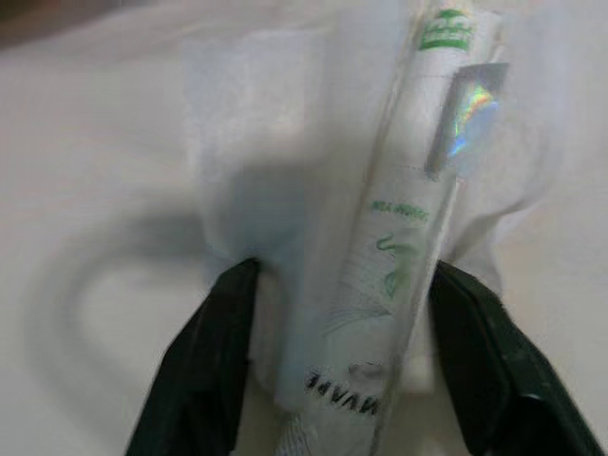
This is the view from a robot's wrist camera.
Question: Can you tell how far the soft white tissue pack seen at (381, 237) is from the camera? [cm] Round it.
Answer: 10 centimetres

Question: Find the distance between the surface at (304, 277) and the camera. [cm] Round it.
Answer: 9 centimetres

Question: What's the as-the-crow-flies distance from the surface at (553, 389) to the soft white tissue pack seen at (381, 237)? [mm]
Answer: 46 millimetres

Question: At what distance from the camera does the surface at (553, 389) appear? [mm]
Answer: 67 millimetres

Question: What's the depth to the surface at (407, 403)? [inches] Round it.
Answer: 3 inches

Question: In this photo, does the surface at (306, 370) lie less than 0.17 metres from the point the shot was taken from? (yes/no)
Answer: yes

